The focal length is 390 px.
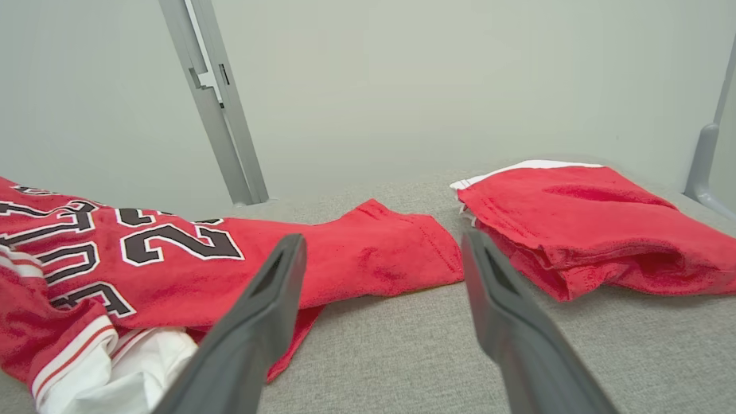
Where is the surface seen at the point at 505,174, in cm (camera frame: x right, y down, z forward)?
(12.4, -2.9, 35.1)

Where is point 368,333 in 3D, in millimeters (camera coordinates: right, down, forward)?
(0, 85, 262)

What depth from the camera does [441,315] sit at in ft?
0.874

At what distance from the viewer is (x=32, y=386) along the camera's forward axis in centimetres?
22.2

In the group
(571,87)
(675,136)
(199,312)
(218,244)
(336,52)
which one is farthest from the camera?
(675,136)

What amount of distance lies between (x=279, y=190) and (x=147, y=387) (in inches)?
23.96

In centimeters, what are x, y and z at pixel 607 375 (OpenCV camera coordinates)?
(13.5, 9.5, 21.5)

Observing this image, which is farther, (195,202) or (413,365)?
(195,202)

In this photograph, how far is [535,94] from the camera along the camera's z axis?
755 mm

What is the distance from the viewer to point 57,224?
27.2 centimetres

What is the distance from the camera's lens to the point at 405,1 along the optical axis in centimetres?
66.1

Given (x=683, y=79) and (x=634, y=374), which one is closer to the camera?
(x=634, y=374)

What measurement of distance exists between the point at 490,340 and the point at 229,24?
0.707 m

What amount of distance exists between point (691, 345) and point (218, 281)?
301 mm

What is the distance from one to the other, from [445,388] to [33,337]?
25.9 cm

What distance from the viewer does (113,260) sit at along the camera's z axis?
0.261 m

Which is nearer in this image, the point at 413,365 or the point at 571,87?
the point at 413,365

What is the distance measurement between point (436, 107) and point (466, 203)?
1.491ft

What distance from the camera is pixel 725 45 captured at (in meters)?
0.747

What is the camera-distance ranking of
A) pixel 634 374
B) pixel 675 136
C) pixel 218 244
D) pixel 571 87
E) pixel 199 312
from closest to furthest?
pixel 634 374 → pixel 199 312 → pixel 218 244 → pixel 571 87 → pixel 675 136

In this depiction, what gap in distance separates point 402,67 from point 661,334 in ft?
1.938

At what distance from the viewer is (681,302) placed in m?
0.253

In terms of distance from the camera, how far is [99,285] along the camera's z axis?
250 millimetres
